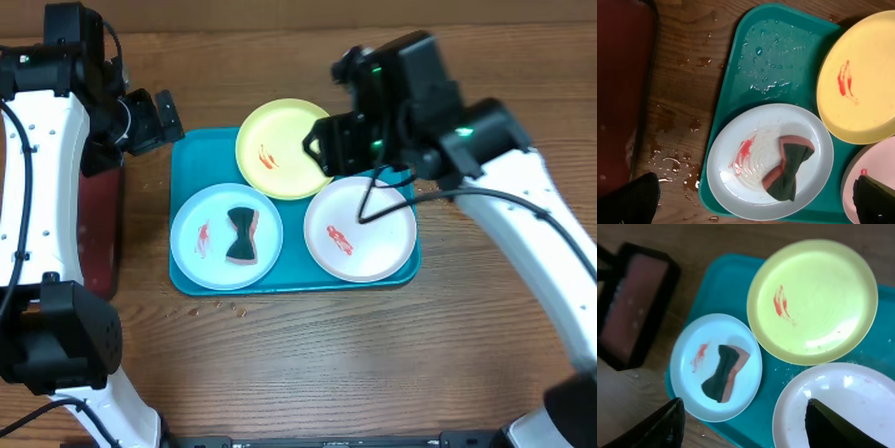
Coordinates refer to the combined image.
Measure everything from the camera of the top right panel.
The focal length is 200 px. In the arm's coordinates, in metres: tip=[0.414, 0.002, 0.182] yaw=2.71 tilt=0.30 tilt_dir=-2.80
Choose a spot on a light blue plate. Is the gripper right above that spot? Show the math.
Light blue plate: at (743, 186)
Going straight down, the gripper lands at: (727, 104)
Error right in the image: about 0.022 m
Error up in the image: about -0.131 m
Image right, in the arm's axes = (cos(yaw), sin(yaw)) = (cos(2.71), sin(2.71)) = (-0.908, 0.418)
Image up, in the arm's axes = (-sin(yaw), cos(yaw)) = (-0.418, -0.908)
Move = error right * image right + error up * image up = 0.022 * (-0.908, 0.418) + (-0.131) * (-0.418, -0.908) = (0.035, 0.128) m
New position = tip + move = (0.414, 0.002) + (0.035, 0.128) = (0.449, 0.130) m
Distance to move = sqrt(0.035^2 + 0.128^2) = 0.133 m
Lined up (within 0.02 m)? 0.133 >= 0.02, so no
